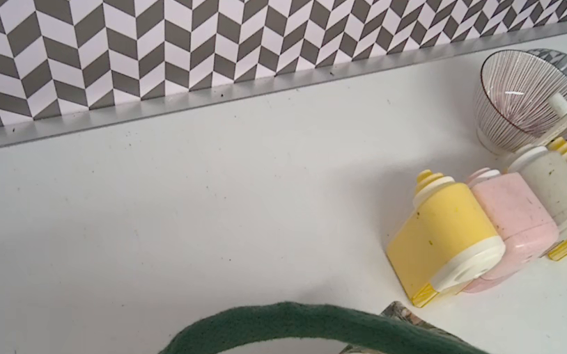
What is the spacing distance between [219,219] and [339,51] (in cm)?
27.2

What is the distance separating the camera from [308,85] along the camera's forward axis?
0.613 m

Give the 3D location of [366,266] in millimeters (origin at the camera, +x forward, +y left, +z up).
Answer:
(473, -81, -86)

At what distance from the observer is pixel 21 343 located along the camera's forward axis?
32.4 centimetres

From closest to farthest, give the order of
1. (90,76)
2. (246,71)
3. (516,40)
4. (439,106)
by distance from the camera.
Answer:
(90,76) < (246,71) < (439,106) < (516,40)

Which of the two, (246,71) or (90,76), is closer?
(90,76)

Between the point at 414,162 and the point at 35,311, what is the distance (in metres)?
0.449

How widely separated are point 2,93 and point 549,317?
0.575 metres

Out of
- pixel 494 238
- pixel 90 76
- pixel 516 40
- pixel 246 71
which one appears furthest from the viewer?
pixel 516 40

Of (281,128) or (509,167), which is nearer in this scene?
(509,167)

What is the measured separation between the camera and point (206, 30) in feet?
1.597

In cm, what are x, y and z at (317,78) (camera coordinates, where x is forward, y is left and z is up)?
(62.0, -4.0, 11.2)

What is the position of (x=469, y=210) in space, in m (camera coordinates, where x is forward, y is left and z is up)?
(0.412, -0.153, -0.029)

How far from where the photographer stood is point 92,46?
43.4cm

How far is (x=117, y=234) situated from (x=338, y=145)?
28.5 centimetres

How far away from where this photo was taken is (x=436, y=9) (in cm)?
64.7

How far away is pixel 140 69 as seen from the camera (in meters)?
0.477

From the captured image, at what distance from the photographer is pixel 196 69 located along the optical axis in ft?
1.689

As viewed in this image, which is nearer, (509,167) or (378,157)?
(509,167)

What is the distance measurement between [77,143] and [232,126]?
169mm

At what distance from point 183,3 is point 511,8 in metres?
0.499

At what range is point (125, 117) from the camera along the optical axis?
489mm

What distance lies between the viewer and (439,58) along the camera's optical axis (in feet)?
2.391
